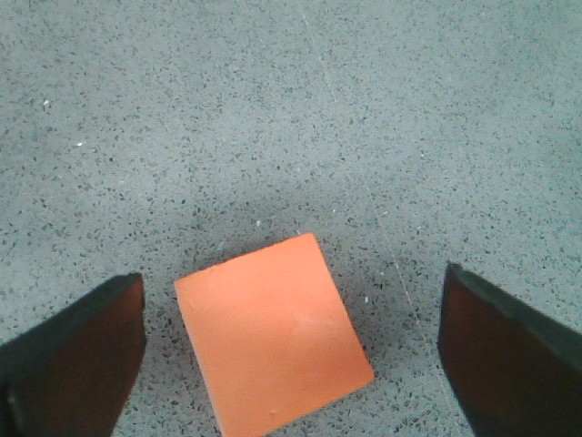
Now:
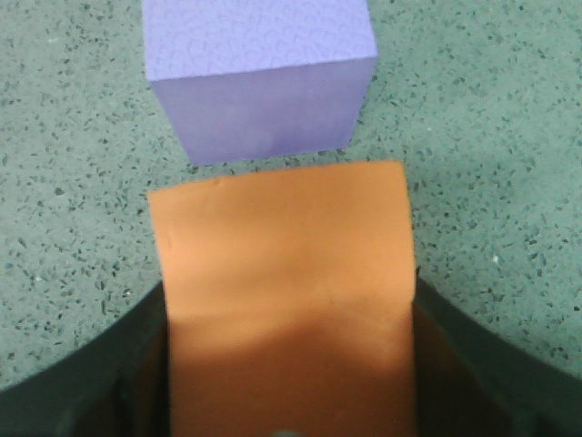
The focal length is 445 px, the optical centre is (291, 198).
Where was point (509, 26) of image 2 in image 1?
[98, 176]
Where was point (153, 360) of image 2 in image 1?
on the gripper
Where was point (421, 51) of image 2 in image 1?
[17, 203]
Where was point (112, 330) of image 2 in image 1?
on the gripper
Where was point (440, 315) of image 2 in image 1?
on the gripper
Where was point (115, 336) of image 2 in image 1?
on the gripper
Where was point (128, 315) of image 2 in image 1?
on the gripper
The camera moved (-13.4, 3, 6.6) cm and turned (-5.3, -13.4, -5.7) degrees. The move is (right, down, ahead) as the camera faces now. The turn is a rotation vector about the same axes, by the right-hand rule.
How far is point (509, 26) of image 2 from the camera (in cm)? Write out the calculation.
Same point in image 1: (98, 176)
Lens distortion: small
With the camera's turn undone = (98, 176) rotated by (5.3, 13.4, 5.7) degrees = (216, 124)
Parallax in x = 216 − 509 = -293 px
Pixels from centre = 216 − 291 = -75 px
Depth = (focal length × move right − pixels from centre × move ahead) ÷ parallax = (445 × (-13.4) − (-75) × 6.6) ÷ (-293) = (-5963 − (-495)) ÷ (-293) = -5468 ÷ (-293) = 18.7 cm
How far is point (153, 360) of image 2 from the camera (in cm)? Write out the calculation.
Same point in image 1: it moves with the camera, so can't triangulate
Estimated depth ≈ 8.4 cm
